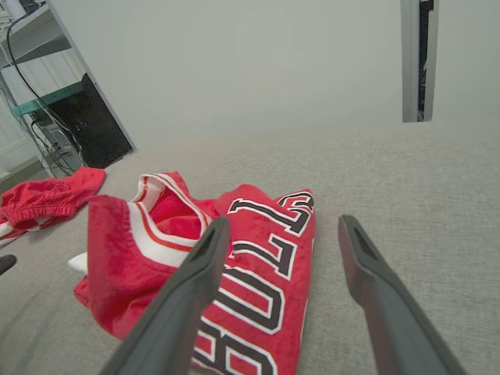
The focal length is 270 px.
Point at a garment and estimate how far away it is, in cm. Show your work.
Position in the image: (41, 202)
Endpoints: (32, 180), (50, 225)
Span in the image = sqrt((50 - 32)^2 + (225 - 180)^2) = 48 px
True span ≈ 6.9 cm
Distance from the camera = focal length * true span / span in the image = 270 * 6.9 / 48 = 38.8 cm
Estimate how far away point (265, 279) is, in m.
0.17
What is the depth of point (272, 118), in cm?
76.8
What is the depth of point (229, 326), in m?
0.15
